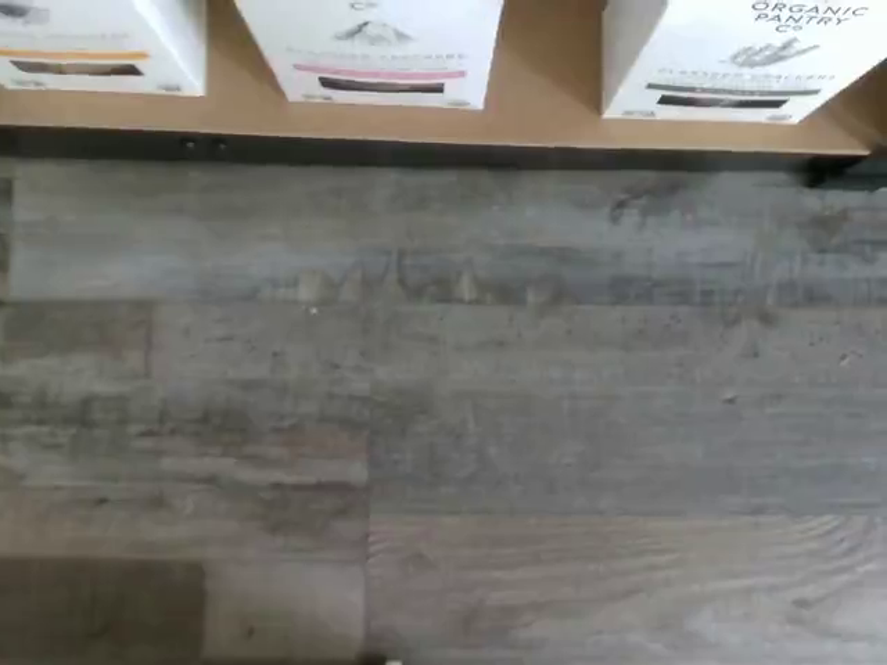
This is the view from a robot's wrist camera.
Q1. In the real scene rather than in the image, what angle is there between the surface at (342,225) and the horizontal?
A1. approximately 0 deg

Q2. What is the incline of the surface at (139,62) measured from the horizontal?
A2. approximately 90 deg

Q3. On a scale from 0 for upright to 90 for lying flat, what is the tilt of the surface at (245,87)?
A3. approximately 86 deg

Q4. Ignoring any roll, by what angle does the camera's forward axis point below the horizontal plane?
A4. approximately 85 deg

